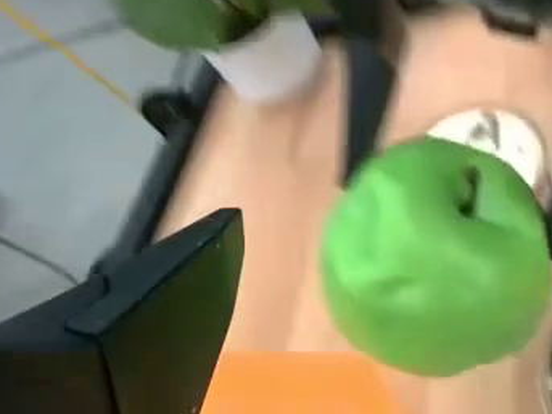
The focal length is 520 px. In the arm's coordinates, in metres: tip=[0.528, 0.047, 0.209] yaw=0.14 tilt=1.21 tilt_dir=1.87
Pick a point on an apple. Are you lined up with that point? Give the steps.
Apple: pixel (436, 256)
Spot straight below the gripper: (458, 321)
Gap right in the picture ≈ -0.001 m
Gap up in the picture ≈ 0.013 m
Picture right, in the arm's axes = (cos(yaw), sin(yaw)) = (cos(0.14), sin(0.14)) = (0.990, 0.140)
Picture up, in the arm's axes = (-sin(yaw), cos(yaw)) = (-0.140, 0.990)
Move = gap right · picture right + gap up · picture up = -0.001 · (0.990, 0.140) + 0.013 · (-0.140, 0.990) = (-0.003, 0.013) m
Goal = tip + move = (0.528, 0.047) + (-0.003, 0.013) = (0.525, 0.060) m
Distance to move = √((-0.003)² + 0.013²) = 0.013 m
Lined up (within 0.02 m)? 0.013 < 0.02, so yes
